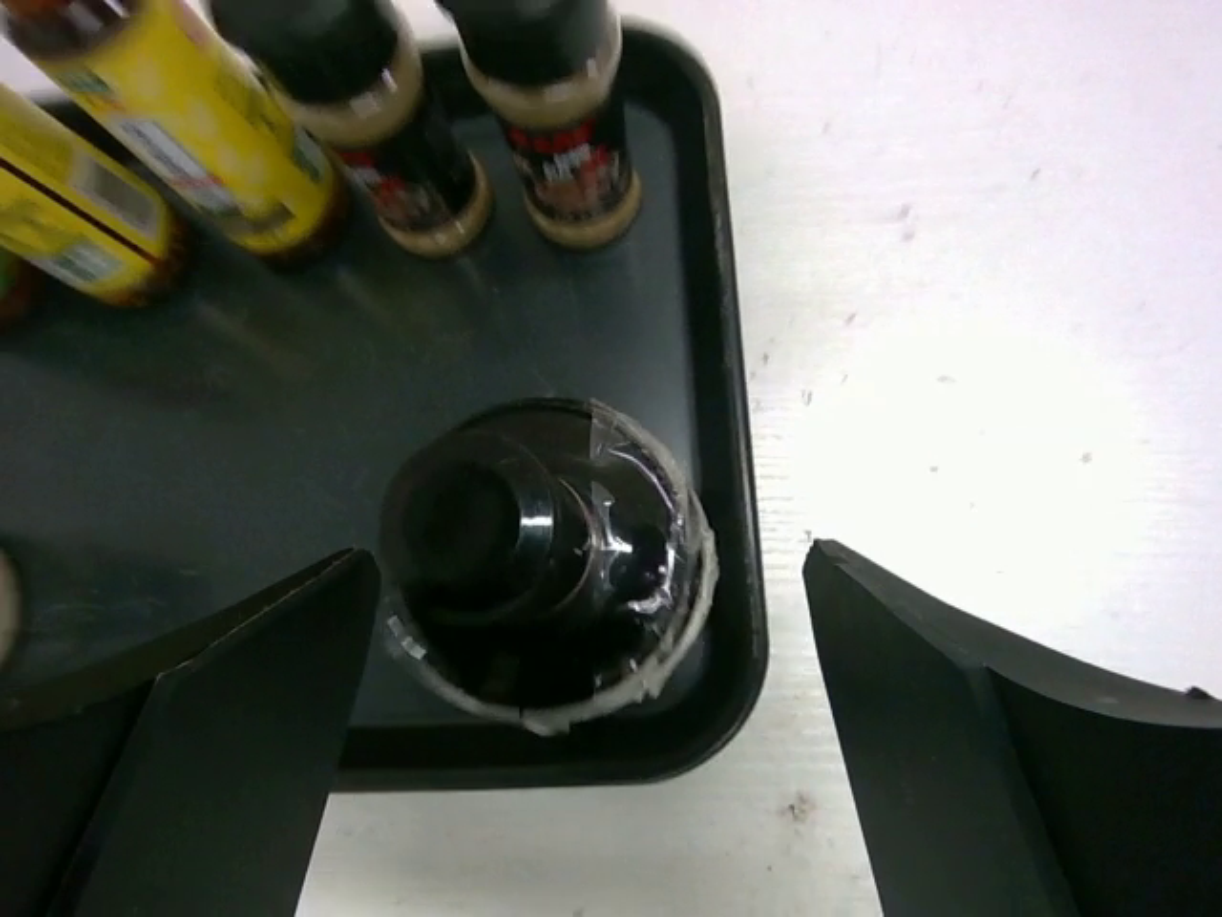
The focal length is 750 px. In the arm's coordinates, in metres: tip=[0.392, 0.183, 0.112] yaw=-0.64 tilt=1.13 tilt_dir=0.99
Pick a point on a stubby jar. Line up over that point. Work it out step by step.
Stubby jar: pixel (537, 554)
Going straight down, the gripper lands at: (589, 562)
Offset right in the picture: about 0.000 m
Offset up in the picture: about -0.004 m
Picture right, in the arm's axes = (cos(yaw), sin(yaw)) = (cos(-0.64), sin(-0.64)) = (0.802, -0.597)
Picture up, in the arm's axes = (-sin(yaw), cos(yaw)) = (0.597, 0.802)
Move = offset right * picture right + offset up * picture up = 0.000 * (0.802, -0.597) + (-0.004) * (0.597, 0.802) = (-0.002, -0.003) m
New position = tip + move = (0.392, 0.183) + (-0.002, -0.003) = (0.390, 0.180) m
Distance to move = sqrt((-0.002)^2 + (-0.003)^2) = 0.004 m
Already lined up (within 0.02 m)? 0.004 < 0.02, so yes
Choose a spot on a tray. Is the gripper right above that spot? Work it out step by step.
Tray: pixel (739, 480)
Going straight down, the gripper lands at: (589, 562)
Offset right in the picture: about 0.033 m
Offset up in the picture: about 0.032 m
Picture right, in the arm's axes = (cos(yaw), sin(yaw)) = (cos(-0.64), sin(-0.64)) = (0.802, -0.597)
Picture up, in the arm's axes = (-sin(yaw), cos(yaw)) = (0.597, 0.802)
Move = offset right * picture right + offset up * picture up = 0.033 * (0.802, -0.597) + 0.032 * (0.597, 0.802) = (0.046, 0.006) m
New position = tip + move = (0.392, 0.183) + (0.046, 0.006) = (0.438, 0.189) m
Distance to move = sqrt(0.046^2 + 0.006^2) = 0.046 m
Lined up (within 0.02 m)? 0.046 >= 0.02, so no
